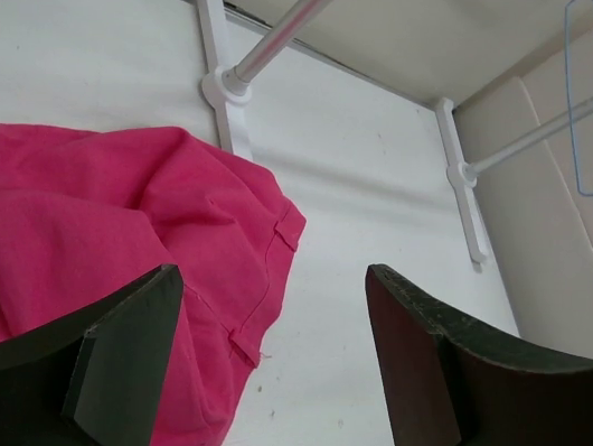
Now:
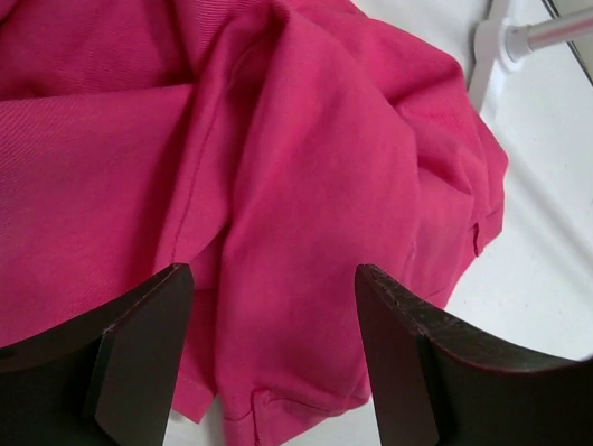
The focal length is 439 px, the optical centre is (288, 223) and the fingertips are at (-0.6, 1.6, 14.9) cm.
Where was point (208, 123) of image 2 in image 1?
out of view
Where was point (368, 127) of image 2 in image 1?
[94, 235]
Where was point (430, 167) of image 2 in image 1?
[189, 221]
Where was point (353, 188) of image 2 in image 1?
[106, 283]
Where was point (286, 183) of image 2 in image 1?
[52, 305]
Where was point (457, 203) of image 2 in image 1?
[221, 237]
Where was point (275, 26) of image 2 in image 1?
out of view
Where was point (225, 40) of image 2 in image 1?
out of view
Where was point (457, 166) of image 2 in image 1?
[211, 209]
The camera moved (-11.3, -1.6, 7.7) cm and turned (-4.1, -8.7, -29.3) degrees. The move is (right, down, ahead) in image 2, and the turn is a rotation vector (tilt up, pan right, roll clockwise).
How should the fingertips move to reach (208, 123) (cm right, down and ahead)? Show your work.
In image 1: out of view, so can't triangulate
Depth by eye: about 21.6 cm
Right of the camera = (x - centre x) * depth / focal length = (208 - 288) * 21.6 / 439 = -3.9 cm
Down from the camera = (y - centre y) * depth / focal length = (123 - 223) * 21.6 / 439 = -4.9 cm
Offset = (right, down, depth) - fingertips = (-3.9, -4.9, 21.6) - (-0.6, 1.6, 14.9) = (-3.3, -6.5, 6.7) cm
Between the fingers? no
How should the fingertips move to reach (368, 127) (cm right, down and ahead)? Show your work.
In image 1: (94, 235)
Lens distortion: small
Corrected for the turn = (94, 235) rotated by (4.1, 8.7, 29.3) degrees = (191, 129)
Shift in x = 191 - 368 = -177 px
Pixels from centre = 191 - 288 = -97 px
Depth = (focal length * move right - pixels from centre * move ahead) / shift = (439 * (-11.3) - (-97) * 7.7) / (-177) = (-4960.7 - (-746.9)) / (-177) = -4213.8 / (-177) = 23.8 cm
Right of the camera = (x - centre x) * depth / focal length = (368 - 288) * 23.8 / 439 = 4.3 cm
Down from the camera = (y - centre y) * depth / focal length = (127 - 223) * 23.8 / 439 = -5.2 cm
Offset = (right, down, depth) - fingertips = (4.3, -5.2, 23.8) - (-0.6, 1.6, 14.9) = (4.9, -6.8, 8.9) cm
Between the fingers? no
